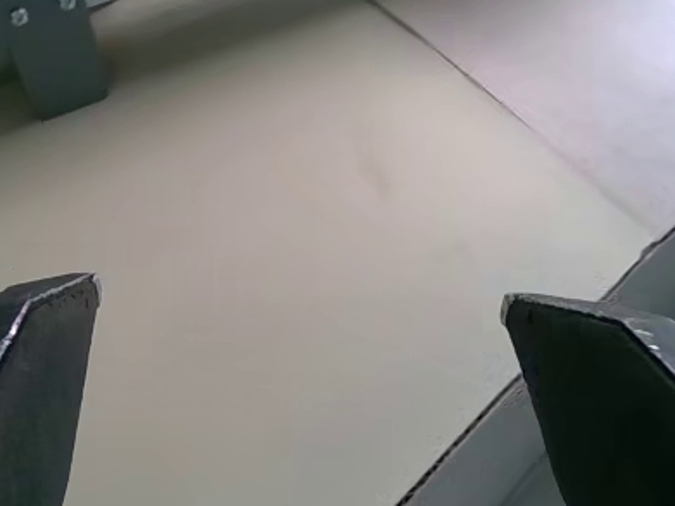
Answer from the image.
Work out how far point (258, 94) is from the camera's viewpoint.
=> 367 mm
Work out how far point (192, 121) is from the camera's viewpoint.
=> 347 mm
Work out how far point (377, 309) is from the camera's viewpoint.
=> 270 mm
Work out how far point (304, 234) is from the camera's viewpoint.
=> 298 mm
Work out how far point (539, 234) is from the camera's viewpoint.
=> 306 mm
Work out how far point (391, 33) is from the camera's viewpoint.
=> 412 mm
